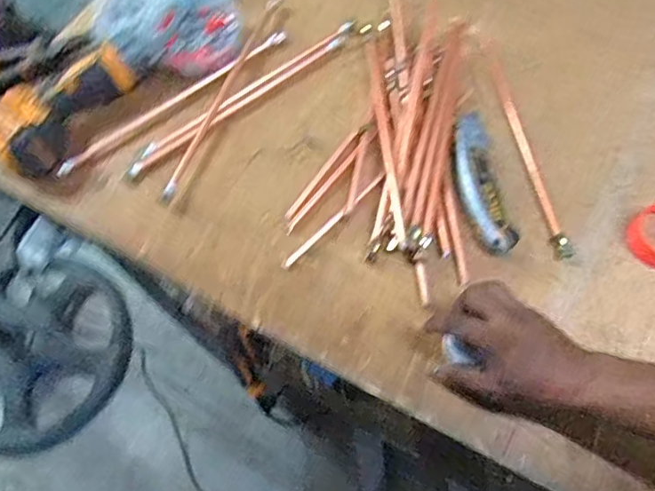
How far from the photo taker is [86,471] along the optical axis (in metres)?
1.299

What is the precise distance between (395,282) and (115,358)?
100.1 cm

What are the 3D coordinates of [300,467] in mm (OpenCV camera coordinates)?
(-58, 482, 1249)

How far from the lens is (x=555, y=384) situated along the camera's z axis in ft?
1.518

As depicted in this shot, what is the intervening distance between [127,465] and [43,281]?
47.0 centimetres

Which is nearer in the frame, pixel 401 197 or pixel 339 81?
pixel 401 197

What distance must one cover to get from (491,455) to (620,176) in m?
0.334

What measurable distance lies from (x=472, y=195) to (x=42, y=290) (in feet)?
3.740

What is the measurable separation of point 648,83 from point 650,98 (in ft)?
0.073

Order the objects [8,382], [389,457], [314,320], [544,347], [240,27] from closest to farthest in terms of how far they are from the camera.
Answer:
[544,347]
[314,320]
[240,27]
[389,457]
[8,382]

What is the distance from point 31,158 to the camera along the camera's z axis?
62.5cm

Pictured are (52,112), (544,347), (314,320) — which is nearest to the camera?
(544,347)

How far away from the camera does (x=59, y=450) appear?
51.88 inches

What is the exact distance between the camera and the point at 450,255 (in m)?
0.588

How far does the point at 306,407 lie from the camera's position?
1.269m

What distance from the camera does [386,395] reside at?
543 mm

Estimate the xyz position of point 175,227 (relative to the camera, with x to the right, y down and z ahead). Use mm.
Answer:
(-160, -19, 621)

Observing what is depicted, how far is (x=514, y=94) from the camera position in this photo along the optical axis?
66.7 cm

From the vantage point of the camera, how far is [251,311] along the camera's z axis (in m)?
0.577

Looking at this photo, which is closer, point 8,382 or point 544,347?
point 544,347

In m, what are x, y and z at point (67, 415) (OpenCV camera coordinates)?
(-0.598, 0.392, 1.344)

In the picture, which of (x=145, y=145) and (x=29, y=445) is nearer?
(x=145, y=145)

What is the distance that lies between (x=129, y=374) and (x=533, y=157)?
3.539 ft
